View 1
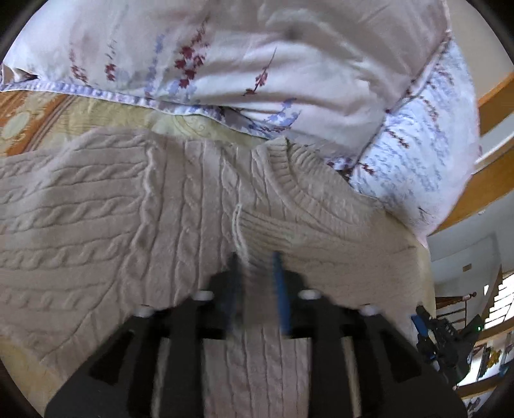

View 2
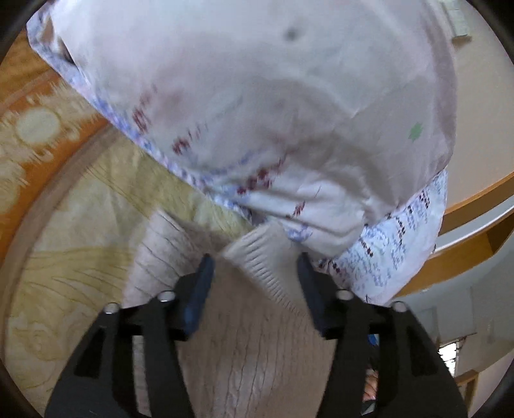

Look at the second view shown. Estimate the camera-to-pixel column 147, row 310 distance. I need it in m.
0.065 metres
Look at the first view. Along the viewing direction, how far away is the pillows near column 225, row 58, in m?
0.110 metres
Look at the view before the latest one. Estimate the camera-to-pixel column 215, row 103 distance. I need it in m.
0.146 metres
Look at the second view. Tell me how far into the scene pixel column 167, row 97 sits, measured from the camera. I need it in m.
0.096 metres
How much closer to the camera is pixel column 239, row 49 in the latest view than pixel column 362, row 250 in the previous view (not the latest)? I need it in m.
0.135 metres
